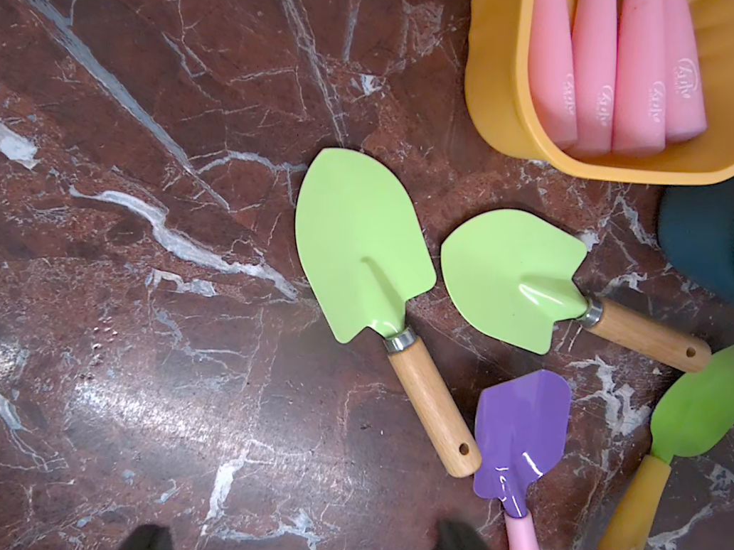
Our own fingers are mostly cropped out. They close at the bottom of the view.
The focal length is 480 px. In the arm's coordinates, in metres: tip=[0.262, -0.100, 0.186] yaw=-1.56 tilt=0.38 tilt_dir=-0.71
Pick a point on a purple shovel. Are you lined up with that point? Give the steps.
Purple shovel: pixel (548, 47)
Where the gripper would land: (219, 313)
Offset right in the image ~ 0.172 m
Offset up in the image ~ 0.132 m
Image right, in the arm's axes = (cos(yaw), sin(yaw)) = (cos(-1.56), sin(-1.56)) = (0.011, -1.000)
Image up, in the arm's axes = (-sin(yaw), cos(yaw)) = (1.000, 0.011)
Move = offset right * image right + offset up * image up = 0.172 * (0.011, -1.000) + 0.132 * (1.000, 0.011) = (0.134, -0.171) m
Target = tip + move = (0.262, -0.100) + (0.134, -0.171) = (0.396, -0.271) m
Length of the move = sqrt(0.134**2 + (-0.171)**2) = 0.217 m
Lined up (within 0.02 m)? 0.217 >= 0.02, so no
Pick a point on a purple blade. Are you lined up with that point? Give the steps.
Purple blade: pixel (525, 408)
Where the gripper would land: (219, 313)
Offset right in the image ~ 0.188 m
Offset up in the image ~ -0.066 m
Image right, in the arm's axes = (cos(yaw), sin(yaw)) = (cos(-1.56), sin(-1.56)) = (0.011, -1.000)
Image up, in the arm's axes = (-sin(yaw), cos(yaw)) = (1.000, 0.011)
Move = offset right * image right + offset up * image up = 0.188 * (0.011, -1.000) + (-0.066) * (1.000, 0.011) = (-0.064, -0.189) m
Target = tip + move = (0.262, -0.100) + (-0.064, -0.189) = (0.198, -0.289) m
Length of the move = sqrt((-0.064)**2 + (-0.189)**2) = 0.200 m
Lined up (within 0.02 m)? 0.200 >= 0.02, so no
